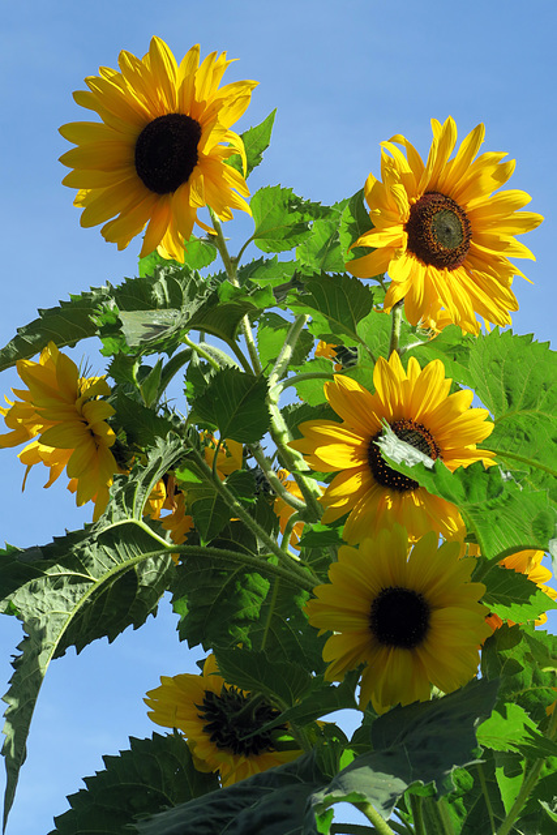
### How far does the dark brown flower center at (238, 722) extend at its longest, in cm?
6.6 cm

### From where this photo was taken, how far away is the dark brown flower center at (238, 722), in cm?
111.9 cm

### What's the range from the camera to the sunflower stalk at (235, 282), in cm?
109.6 cm

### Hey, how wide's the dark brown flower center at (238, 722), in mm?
46 mm

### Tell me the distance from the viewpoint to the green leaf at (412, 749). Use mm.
859 mm

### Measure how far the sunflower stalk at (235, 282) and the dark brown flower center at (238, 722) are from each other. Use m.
0.341 m

